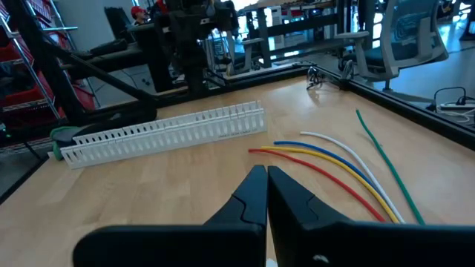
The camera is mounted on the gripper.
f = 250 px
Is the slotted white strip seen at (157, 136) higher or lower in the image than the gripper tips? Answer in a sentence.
The slotted white strip seen at (157, 136) is higher in the image.
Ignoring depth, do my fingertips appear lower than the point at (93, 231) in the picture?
No.
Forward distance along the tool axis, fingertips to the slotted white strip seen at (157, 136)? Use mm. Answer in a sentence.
In the gripper's forward direction, the gap from the tips to the slotted white strip seen at (157, 136) measures 333 mm.
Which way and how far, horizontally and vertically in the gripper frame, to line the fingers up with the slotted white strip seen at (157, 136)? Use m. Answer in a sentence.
To center the slotted white strip seen at (157, 136) on the tool axis, the gripper moves 0.163 m to the left and 0.111 m down.
